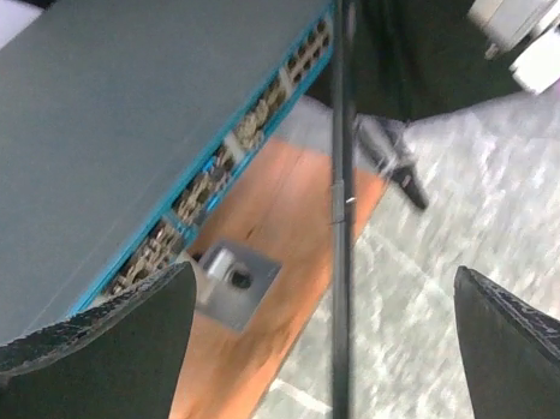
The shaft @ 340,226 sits 33 millimetres from the gripper's fingertips.
